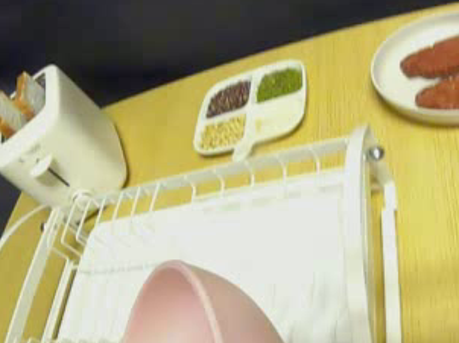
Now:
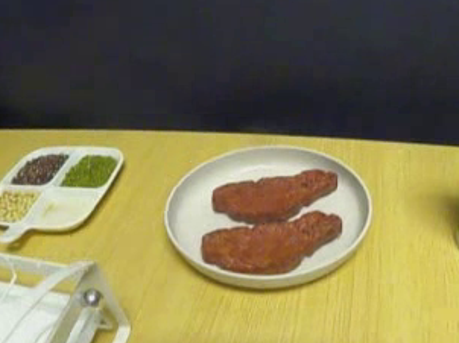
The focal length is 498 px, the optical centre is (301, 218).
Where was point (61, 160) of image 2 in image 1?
[244, 85]
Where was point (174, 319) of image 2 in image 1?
[425, 164]
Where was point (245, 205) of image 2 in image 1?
[434, 65]
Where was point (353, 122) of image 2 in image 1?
out of view
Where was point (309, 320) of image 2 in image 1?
out of view
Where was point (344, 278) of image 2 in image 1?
out of view
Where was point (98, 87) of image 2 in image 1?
[241, 20]
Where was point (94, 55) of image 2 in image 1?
out of view
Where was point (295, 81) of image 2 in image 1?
out of view
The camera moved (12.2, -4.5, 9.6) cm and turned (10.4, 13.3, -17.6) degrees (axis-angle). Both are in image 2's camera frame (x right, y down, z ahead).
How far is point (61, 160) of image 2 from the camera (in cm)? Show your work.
Match in image 1: (244, 85)
Lens distortion: too large to triangulate
Depth by eye ≈ 56.3 cm
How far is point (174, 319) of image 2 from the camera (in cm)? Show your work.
Match in image 1: (425, 164)
Lens distortion: too large to triangulate
Depth by eye ≈ 39.3 cm
